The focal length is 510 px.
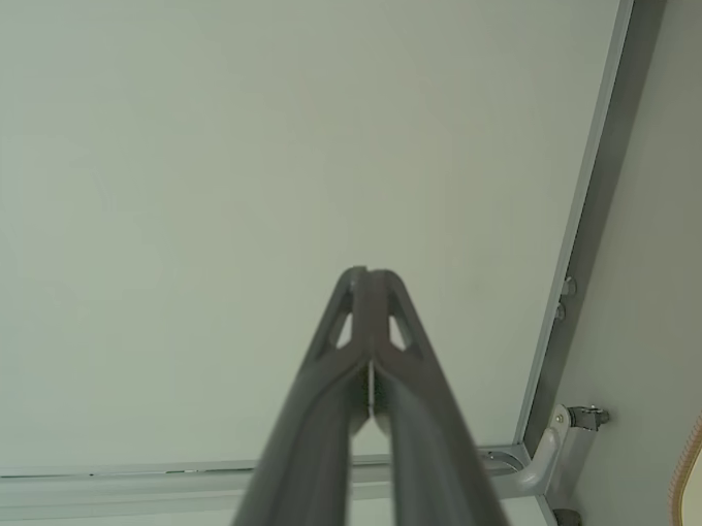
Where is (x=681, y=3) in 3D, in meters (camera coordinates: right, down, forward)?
(0.435, -0.341, 0.637)

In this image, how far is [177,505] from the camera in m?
0.978

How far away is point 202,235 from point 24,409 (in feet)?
1.721

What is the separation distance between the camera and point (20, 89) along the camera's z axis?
0.662 meters

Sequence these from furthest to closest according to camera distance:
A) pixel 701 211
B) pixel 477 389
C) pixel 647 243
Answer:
1. pixel 477 389
2. pixel 647 243
3. pixel 701 211

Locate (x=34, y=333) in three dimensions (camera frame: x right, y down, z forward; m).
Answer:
(-0.542, 0.122, 0.864)

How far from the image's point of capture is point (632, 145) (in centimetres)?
76.5

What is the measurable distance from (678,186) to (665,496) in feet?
1.441

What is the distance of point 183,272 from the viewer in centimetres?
82.1

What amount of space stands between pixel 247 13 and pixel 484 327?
0.642m

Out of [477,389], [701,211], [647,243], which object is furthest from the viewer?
[477,389]

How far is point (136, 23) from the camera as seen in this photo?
63.5 centimetres

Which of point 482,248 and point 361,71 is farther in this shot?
point 482,248

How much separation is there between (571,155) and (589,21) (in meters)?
0.189

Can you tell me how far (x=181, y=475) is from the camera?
103.4cm

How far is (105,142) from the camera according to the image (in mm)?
707

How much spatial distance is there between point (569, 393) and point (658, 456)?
259 millimetres

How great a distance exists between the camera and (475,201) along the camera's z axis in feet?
2.588

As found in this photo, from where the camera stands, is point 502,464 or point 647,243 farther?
point 502,464

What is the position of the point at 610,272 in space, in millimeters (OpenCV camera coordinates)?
(430, 17, 834)

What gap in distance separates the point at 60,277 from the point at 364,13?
622 mm

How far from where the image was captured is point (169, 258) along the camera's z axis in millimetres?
805
